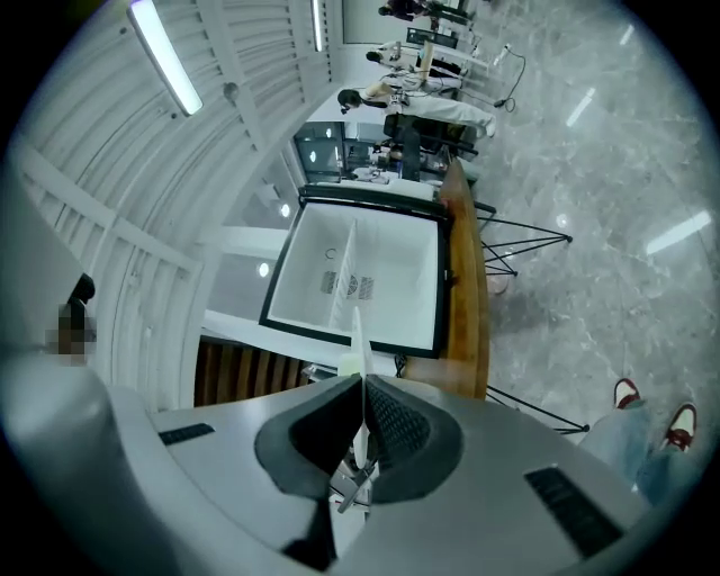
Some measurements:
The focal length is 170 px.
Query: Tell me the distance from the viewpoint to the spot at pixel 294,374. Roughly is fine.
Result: 3.56 m
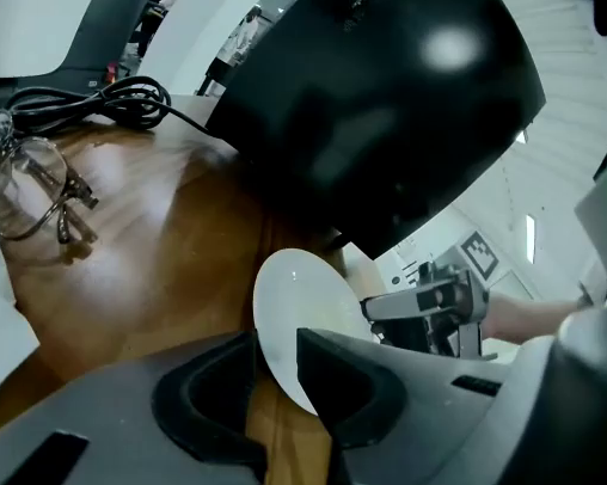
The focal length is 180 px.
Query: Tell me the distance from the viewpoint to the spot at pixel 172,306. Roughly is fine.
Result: 0.12 m
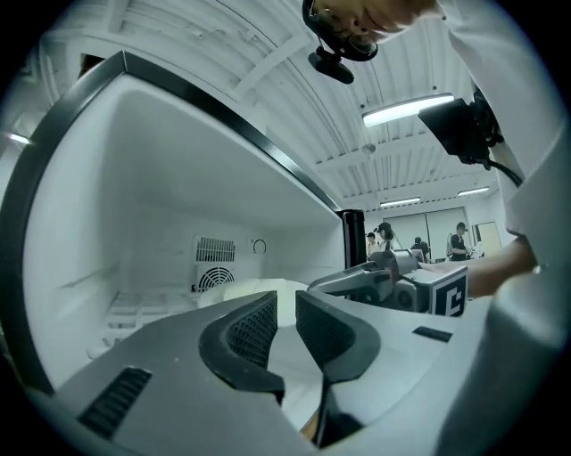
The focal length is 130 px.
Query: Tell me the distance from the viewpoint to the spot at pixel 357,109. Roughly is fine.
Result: 1.89 m
